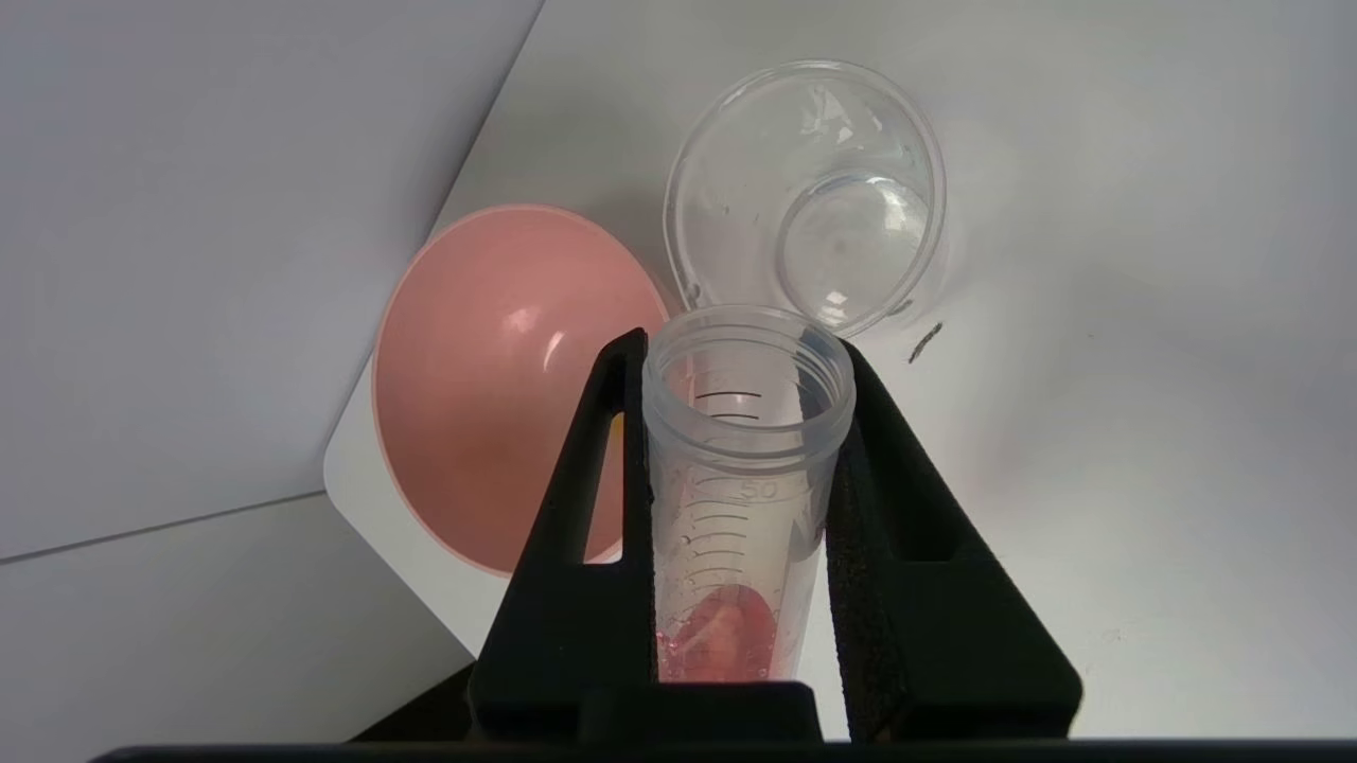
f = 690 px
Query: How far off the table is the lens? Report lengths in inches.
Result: The camera is at 12 inches.
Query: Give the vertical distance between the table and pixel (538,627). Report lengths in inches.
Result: It's 10 inches up.
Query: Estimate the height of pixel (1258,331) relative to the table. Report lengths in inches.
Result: It's 0 inches up.
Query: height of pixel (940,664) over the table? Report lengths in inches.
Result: It's 9 inches up.
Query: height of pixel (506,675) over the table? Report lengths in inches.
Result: It's 10 inches up.
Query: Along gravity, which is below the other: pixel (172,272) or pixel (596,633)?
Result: Pixel (172,272) is lower.
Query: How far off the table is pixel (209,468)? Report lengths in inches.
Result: It's 3 inches up.
